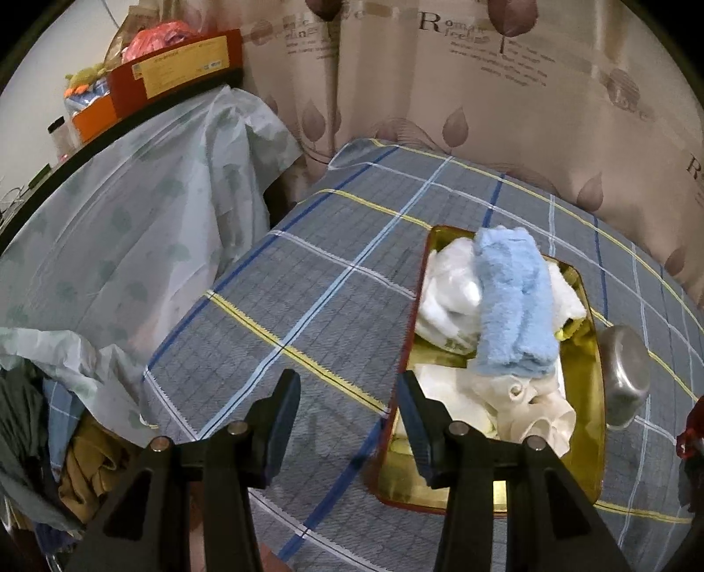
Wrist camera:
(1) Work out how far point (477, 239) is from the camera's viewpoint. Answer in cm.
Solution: Around 18.1 cm.
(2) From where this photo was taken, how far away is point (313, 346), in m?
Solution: Around 0.226 m.
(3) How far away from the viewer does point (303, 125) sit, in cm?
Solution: Around 45.2 cm.
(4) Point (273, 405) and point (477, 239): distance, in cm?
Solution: Around 17.5 cm.
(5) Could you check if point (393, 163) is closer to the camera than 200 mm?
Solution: Nope.
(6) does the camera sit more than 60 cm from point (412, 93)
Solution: Nope.
